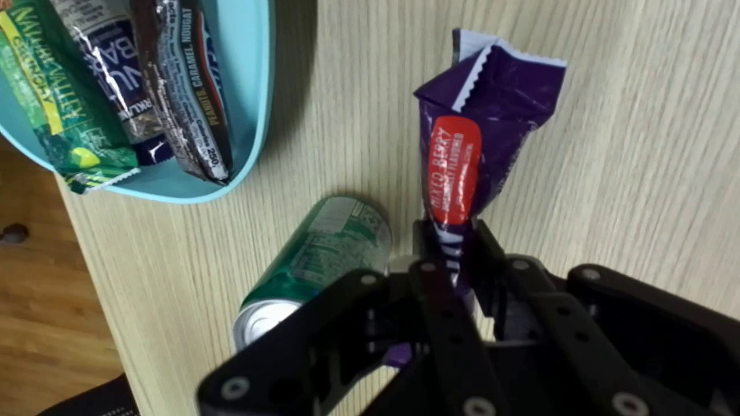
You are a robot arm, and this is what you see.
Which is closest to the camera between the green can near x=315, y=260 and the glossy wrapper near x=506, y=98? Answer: the glossy wrapper
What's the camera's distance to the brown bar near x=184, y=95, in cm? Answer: 20.7 centimeters
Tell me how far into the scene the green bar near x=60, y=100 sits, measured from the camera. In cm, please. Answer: 21.8 centimeters
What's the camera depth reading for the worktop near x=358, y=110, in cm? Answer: 23.9 centimeters
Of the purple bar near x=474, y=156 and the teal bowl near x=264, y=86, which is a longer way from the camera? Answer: the teal bowl
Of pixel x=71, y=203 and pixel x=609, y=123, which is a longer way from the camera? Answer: pixel x=71, y=203
